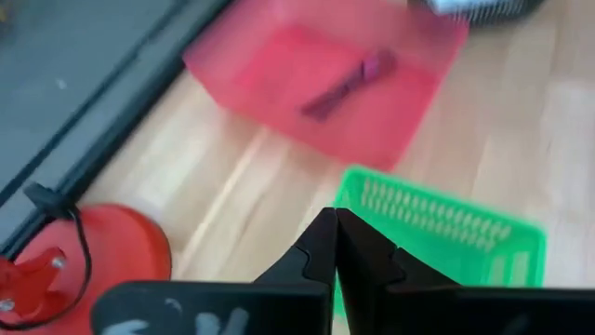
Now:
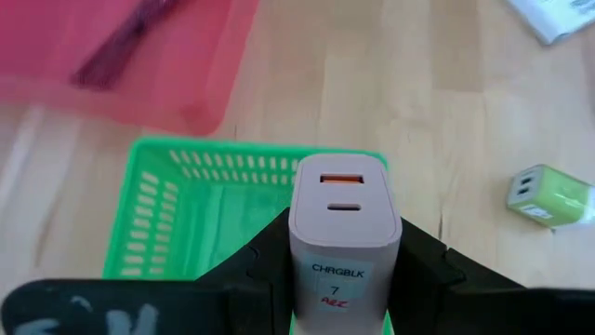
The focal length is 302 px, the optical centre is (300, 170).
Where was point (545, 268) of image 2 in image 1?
out of view
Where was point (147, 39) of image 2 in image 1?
[346, 98]
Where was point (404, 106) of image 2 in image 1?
[557, 195]
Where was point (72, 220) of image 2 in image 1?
[273, 209]
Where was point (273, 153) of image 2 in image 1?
[447, 201]
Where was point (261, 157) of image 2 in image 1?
[434, 202]
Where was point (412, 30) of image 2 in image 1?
[574, 132]
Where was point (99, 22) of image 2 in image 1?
[316, 81]
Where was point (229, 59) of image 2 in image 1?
[405, 124]
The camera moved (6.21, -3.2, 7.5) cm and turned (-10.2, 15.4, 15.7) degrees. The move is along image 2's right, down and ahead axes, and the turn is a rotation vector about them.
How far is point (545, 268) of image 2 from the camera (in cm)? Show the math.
Same point in image 1: out of view, so can't triangulate
Depth by eye ≈ 22.1 cm
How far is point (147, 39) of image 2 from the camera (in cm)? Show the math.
Same point in image 1: (346, 98)
Lens distortion: small
Corrected for the turn = (346, 98) rotated by (10.2, -15.4, -15.7) degrees = (235, 39)
Disparity in x = 235 − 147 = 88 px
Pixels from centre = 235 − 300 = -65 px
Depth = (focal length × move right − pixels from centre × move ahead) / disparity = (302 × 6.21 − (-65) × 7.5) / 88 = (1875.42 − (-487.5)) / 88 = 2362.92 / 88 = 26.9 cm
